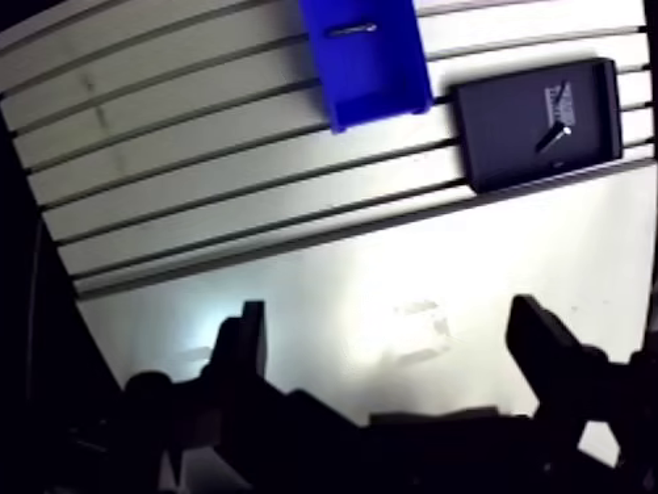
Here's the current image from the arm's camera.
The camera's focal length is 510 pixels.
> How far is the flat black tray @ (498,130) from me, looking through this camera?
approx. 54.7 cm
> Roughly how far is the flat black tray @ (498,130) from the slotted aluminium bench @ (208,172) in the actual scene?
approx. 33.4 cm
> How far does the blue plastic bin @ (384,99) lie from the point of view of this shot?
approx. 51.4 cm
> What's the camera depth reading for the slotted aluminium bench @ (208,172)?
approx. 55.0 cm
> Camera-to-surface at (552,178) range?
approx. 56.5 cm
> How far off is the surface at (293,21) from whoever took this picture?
approx. 48.9 cm
> How far is the surface at (444,135) away from the blue plastic bin @ (384,99)?
approx. 8.7 cm
> What distance is the surface at (610,157) from the camera at?
approx. 55.0 cm
